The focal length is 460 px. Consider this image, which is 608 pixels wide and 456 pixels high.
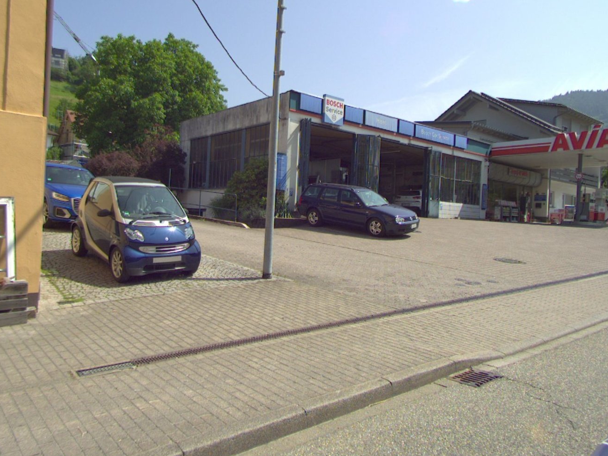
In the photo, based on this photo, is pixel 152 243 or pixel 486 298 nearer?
pixel 152 243

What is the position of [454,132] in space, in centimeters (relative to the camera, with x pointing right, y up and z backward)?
(857, 533, -2783)

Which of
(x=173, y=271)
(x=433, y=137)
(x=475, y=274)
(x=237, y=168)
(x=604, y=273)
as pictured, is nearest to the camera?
(x=173, y=271)

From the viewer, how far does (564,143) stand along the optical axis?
28.0 metres

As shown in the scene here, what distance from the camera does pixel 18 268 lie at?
5210mm

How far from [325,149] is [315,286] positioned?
86.0 ft

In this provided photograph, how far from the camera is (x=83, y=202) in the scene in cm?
811

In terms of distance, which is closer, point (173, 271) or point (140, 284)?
point (140, 284)

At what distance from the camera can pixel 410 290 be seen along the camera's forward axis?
8073 millimetres

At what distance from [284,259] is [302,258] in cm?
57

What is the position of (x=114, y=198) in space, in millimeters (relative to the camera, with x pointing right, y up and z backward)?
(-3127, 459, -7311)

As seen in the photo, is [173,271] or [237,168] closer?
[173,271]

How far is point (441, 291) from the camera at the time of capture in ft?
27.0

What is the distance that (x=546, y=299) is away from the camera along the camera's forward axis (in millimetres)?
8263

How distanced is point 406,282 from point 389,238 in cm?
593

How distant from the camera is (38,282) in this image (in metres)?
6.42

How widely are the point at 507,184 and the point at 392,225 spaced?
1070 inches

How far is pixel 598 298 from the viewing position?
28.7 feet

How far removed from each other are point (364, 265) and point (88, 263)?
5.61 meters

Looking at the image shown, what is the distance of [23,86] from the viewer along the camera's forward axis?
5.18 m

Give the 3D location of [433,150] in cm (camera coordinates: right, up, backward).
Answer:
(702, 409, -2642)

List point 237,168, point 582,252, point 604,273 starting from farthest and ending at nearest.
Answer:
1. point 237,168
2. point 582,252
3. point 604,273

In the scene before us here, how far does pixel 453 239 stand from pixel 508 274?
481 cm
